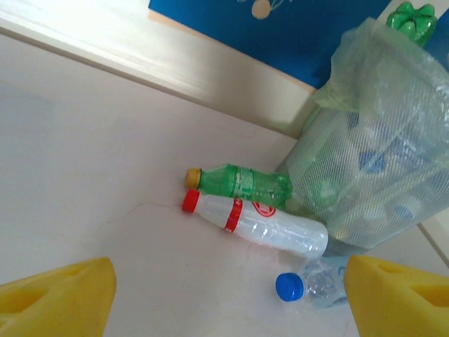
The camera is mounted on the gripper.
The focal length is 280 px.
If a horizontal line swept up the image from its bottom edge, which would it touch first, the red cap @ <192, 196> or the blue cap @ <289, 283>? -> the blue cap
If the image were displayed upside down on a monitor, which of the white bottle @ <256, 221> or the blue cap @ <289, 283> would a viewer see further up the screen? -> the blue cap
